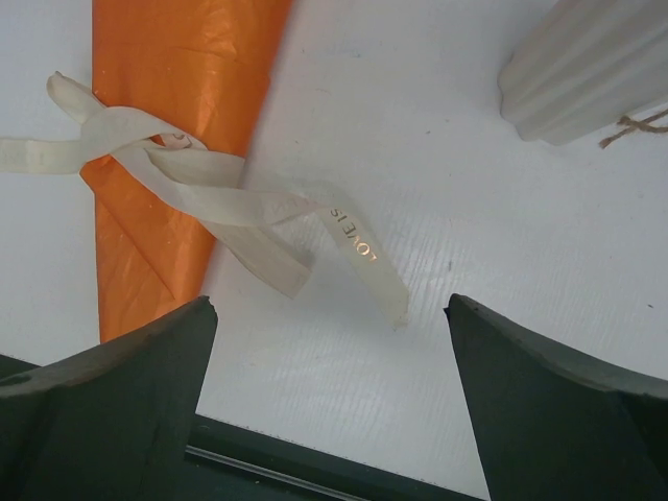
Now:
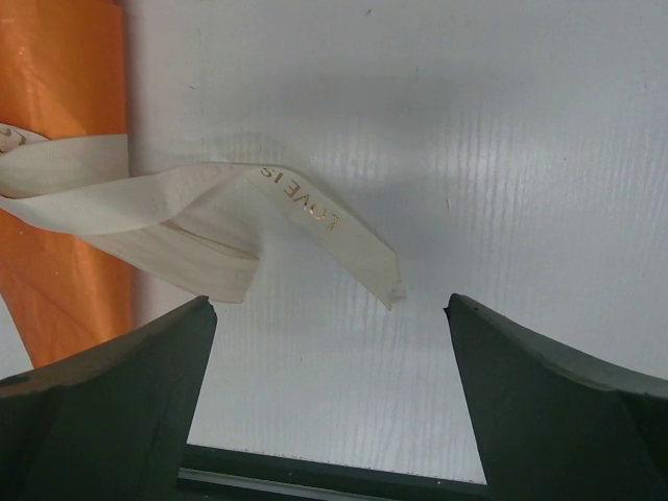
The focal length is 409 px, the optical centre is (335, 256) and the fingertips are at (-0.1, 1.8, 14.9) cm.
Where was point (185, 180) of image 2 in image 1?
[280, 202]
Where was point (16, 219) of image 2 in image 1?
[152, 196]
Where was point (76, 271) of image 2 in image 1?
[184, 245]
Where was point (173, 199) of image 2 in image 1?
[269, 213]
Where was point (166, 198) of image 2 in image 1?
[264, 211]
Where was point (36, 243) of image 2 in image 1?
[161, 217]
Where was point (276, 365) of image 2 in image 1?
[297, 357]
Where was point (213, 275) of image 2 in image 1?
[285, 273]
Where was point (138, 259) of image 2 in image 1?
[236, 247]
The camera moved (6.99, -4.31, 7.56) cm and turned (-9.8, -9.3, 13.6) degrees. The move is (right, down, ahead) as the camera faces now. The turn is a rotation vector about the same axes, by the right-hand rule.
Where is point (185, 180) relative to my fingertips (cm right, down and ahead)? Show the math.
In image 1: (280, 202)
Lens distortion: small
Corrected for the turn = (280, 202) rotated by (9.8, 9.3, -13.6) degrees = (326, 137)
Parallax in x = 326 - 185 = 141 px
Pixels from centre = 326 - 335 = -9 px
Depth = (focal length × move right - pixels from centre × move ahead) / parallax = (409 × 6.99 - (-9) × 7.56) / 141 = (2858.91 - (-68.04)) / 141 = 2926.95 / 141 = 20.8 cm
Right of the camera = (x - centre x) × depth / focal length = (185 - 335) × 20.8 / 409 = -7.6 cm
Down from the camera = (y - centre y) × depth / focal length = (180 - 256) × 20.8 / 409 = -3.9 cm
From the fingertips = (right, down, depth) - fingertips = (-7.6, -3.9, 20.8) - (-0.1, 1.8, 14.9) = (-7.5, -5.7, 5.9) cm
Between the fingers? no
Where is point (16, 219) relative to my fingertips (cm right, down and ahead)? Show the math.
In image 1: (152, 196)
Lens distortion: small
Corrected for the turn = (152, 196) rotated by (9.8, 9.3, -13.6) degrees = (206, 165)
Parallax in x = 206 - 16 = 190 px
Pixels from centre = 206 - 335 = -129 px
Depth = (focal length × move right - pixels from centre × move ahead) / parallax = (409 × 6.99 - (-129) × 7.56) / 190 = (2858.91 - (-975.24)) / 190 = 3834.15 / 190 = 20.2 cm
Right of the camera ≈ -16.0 cm
Down from the camera ≈ -1.8 cm
From the fingertips = (right, down, depth) - fingertips = (-16.0, -1.8, 20.2) - (-0.1, 1.8, 14.9) = (-15.9, -3.6, 5.3) cm
Between the fingers? no
